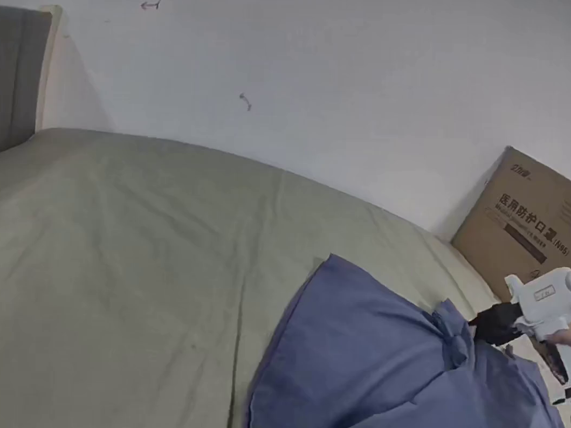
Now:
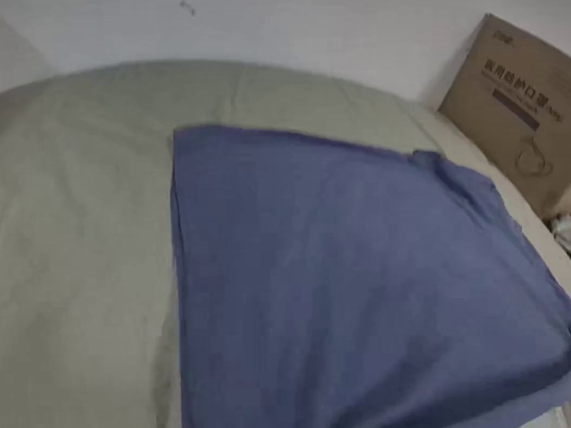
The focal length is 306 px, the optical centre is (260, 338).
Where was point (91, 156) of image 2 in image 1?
[130, 221]
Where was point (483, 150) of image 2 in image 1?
[489, 283]
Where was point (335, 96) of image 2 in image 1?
[363, 219]
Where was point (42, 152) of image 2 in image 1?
[81, 200]
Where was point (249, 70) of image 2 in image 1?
[288, 178]
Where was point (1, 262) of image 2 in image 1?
[10, 301]
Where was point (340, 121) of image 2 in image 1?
[368, 244]
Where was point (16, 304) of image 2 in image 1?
[16, 356]
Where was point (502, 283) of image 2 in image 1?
[510, 418]
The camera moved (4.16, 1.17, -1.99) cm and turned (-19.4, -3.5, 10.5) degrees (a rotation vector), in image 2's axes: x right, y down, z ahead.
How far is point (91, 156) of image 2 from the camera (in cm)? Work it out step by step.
In image 1: (130, 221)
Lens distortion: too large to triangulate
Depth ≈ 31.9 cm
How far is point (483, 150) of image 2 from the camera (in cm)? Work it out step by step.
In image 1: (489, 283)
Lens distortion: too large to triangulate
Depth ≈ 69.7 cm
